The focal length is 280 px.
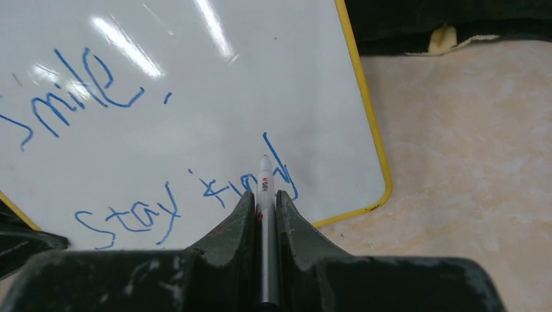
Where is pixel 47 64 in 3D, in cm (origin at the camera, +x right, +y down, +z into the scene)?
(-17.0, -6.9, 20.6)

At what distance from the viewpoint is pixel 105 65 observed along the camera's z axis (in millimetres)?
206

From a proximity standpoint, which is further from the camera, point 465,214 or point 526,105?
point 526,105

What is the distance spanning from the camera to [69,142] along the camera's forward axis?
23.8cm

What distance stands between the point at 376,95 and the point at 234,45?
21.4cm

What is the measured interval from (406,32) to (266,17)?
8.93 inches

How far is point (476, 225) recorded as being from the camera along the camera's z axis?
264 mm

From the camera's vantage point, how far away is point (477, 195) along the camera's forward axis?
274mm

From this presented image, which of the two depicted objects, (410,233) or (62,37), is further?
(410,233)

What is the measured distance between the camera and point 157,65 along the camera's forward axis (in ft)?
0.675

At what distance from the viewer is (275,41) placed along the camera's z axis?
19.5 centimetres

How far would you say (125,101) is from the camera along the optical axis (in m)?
0.220

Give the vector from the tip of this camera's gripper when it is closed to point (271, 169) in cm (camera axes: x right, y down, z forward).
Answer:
(0.1, -1.3, 3.1)

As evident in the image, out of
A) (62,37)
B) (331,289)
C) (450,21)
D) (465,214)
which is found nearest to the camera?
(331,289)

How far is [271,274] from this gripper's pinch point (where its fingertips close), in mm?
66

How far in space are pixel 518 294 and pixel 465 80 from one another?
0.223m

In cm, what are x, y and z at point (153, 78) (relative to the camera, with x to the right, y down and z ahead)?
(-9.2, -6.0, 21.0)

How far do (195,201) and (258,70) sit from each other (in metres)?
0.136

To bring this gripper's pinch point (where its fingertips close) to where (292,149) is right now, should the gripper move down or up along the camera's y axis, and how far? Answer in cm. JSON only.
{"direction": "up", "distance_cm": 2.7}

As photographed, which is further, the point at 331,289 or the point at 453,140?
the point at 453,140

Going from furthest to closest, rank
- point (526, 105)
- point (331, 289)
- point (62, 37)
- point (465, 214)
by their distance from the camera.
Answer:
point (526, 105)
point (465, 214)
point (62, 37)
point (331, 289)

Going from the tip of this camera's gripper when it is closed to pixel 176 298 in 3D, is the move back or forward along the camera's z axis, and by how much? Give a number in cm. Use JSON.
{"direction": "back", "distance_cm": 11.5}

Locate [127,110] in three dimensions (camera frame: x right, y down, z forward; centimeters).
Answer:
(-11.8, -3.7, 22.3)

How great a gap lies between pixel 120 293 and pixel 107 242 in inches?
12.42

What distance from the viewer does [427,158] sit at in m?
0.300

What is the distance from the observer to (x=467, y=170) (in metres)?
0.285

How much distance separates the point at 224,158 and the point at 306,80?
9.5cm
